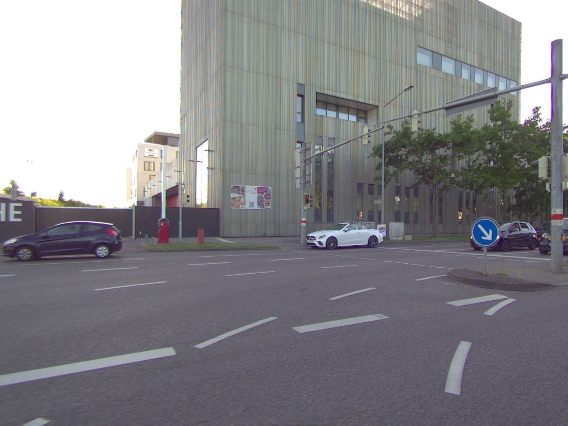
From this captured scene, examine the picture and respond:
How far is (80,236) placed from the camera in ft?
46.6

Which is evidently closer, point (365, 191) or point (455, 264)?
point (455, 264)

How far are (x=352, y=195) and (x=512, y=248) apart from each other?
1712 cm

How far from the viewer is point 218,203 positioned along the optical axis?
88.9ft

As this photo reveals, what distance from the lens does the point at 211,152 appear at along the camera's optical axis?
29262mm

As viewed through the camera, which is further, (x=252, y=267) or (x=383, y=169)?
(x=383, y=169)

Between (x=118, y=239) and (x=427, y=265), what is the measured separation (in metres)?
11.9

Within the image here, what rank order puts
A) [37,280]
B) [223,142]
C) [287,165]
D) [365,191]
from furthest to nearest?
1. [365,191]
2. [287,165]
3. [223,142]
4. [37,280]

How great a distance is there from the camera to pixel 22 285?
25.3 ft

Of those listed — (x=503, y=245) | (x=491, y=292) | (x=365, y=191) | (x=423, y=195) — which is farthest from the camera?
(x=423, y=195)

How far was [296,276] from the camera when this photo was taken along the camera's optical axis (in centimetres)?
841

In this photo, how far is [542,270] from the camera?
9125 millimetres

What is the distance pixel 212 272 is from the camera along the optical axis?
9.28m

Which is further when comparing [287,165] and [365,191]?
[365,191]

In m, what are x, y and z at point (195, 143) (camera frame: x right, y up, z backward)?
(-8.57, 6.45, -34.64)

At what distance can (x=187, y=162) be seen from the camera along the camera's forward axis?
3751cm

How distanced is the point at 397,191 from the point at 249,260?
1035 inches

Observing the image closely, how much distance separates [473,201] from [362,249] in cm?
3084

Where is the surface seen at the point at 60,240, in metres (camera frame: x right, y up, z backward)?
(-8.53, -1.03, -13.96)

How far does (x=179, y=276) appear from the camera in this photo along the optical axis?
873 centimetres

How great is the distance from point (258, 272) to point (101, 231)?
8494 millimetres

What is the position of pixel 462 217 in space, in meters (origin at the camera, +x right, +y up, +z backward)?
(20.98, -0.47, -39.77)

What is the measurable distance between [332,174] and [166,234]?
16.1 m
